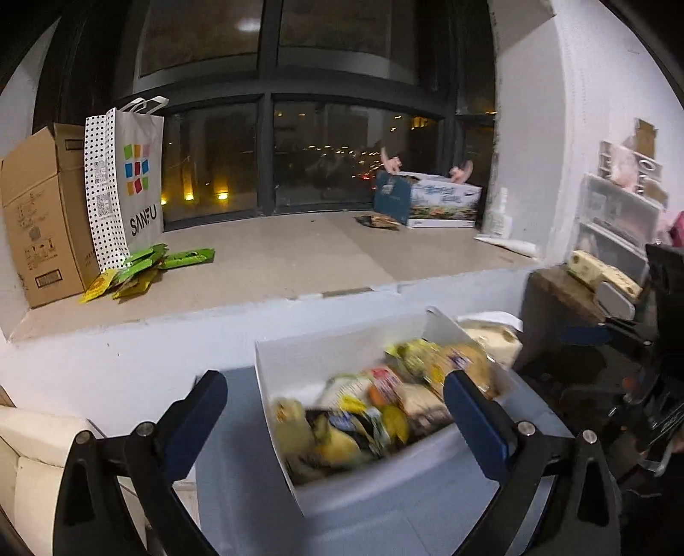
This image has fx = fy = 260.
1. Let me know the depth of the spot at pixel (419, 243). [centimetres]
65.8cm
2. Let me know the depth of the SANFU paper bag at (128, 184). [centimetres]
46.1cm
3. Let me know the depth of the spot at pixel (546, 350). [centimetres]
103.6cm
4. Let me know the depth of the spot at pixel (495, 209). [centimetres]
72.7cm
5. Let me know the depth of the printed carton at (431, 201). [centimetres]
74.6cm
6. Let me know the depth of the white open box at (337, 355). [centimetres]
38.8cm
